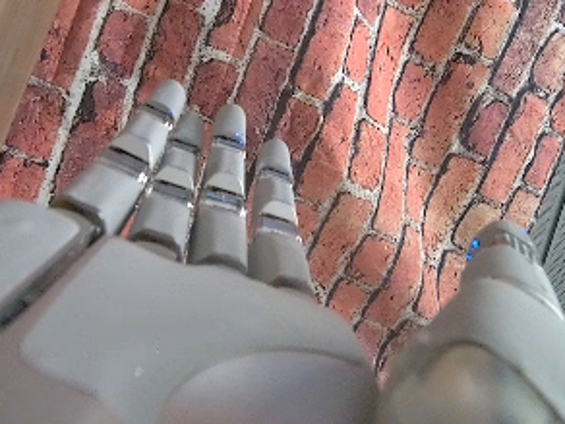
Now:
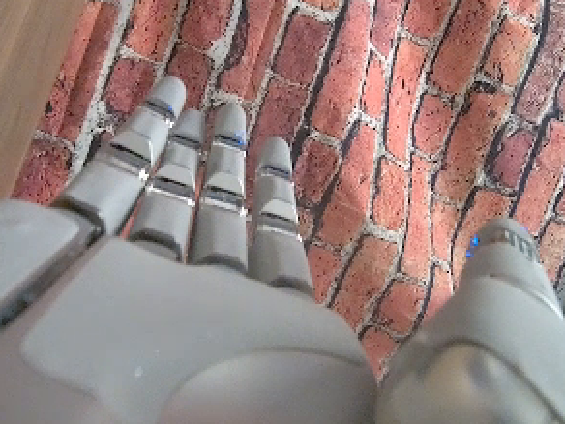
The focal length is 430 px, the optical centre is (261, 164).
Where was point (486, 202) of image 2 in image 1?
[459, 169]
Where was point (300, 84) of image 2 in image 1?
[287, 45]
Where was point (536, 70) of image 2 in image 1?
[515, 44]
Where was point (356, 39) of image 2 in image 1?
[343, 4]
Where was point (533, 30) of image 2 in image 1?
[514, 4]
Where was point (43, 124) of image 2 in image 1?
[38, 70]
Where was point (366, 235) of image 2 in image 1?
[343, 192]
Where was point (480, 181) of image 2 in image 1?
[455, 148]
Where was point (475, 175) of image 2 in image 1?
[450, 142]
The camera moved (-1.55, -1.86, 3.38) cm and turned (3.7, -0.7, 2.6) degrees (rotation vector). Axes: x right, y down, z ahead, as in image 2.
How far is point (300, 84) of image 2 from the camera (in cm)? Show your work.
Same point in image 1: (287, 45)
Lens distortion: small, but non-square pixels can throw off triangulation
Depth by eye ~ 59.7 cm
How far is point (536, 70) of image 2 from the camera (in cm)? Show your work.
Same point in image 1: (515, 44)
Lens distortion: small, but non-square pixels can throw off triangulation
Depth by eye ~ 67.0 cm
